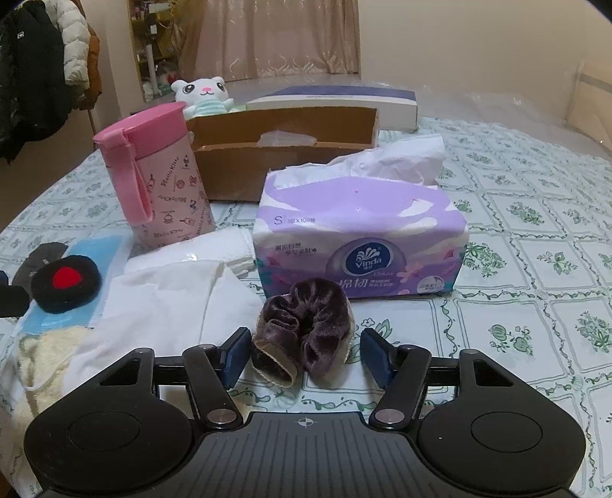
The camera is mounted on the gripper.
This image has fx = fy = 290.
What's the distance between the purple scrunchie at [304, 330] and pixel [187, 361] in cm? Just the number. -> 7
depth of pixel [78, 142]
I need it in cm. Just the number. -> 112
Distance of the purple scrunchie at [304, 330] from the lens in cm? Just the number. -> 14
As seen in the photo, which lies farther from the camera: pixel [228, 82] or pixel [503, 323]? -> pixel [228, 82]
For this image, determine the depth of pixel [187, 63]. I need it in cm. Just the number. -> 171
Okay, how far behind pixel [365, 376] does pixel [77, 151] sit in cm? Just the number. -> 97
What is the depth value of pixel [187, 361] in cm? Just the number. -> 9
